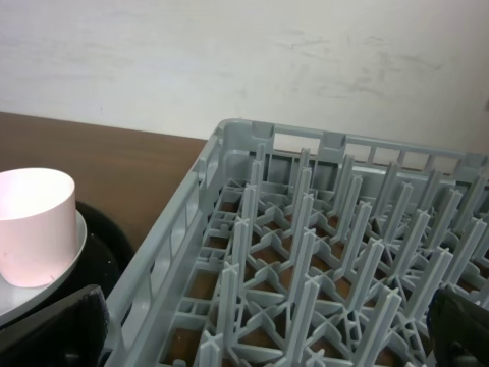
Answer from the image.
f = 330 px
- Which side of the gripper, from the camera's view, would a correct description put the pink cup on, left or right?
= left
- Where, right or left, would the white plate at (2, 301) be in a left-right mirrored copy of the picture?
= right
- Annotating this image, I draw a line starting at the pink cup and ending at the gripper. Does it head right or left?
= right
